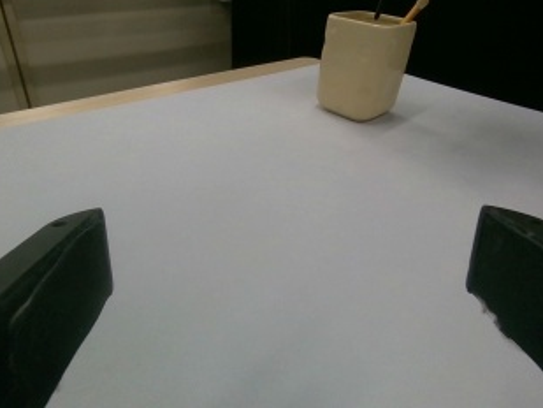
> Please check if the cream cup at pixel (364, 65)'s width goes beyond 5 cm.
Yes.
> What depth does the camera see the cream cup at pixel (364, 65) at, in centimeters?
42.2 cm from the camera.
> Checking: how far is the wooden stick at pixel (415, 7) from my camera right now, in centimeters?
I'd estimate 43.2 cm.
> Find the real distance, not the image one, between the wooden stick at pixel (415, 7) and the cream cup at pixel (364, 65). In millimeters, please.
My estimate is 94 mm.
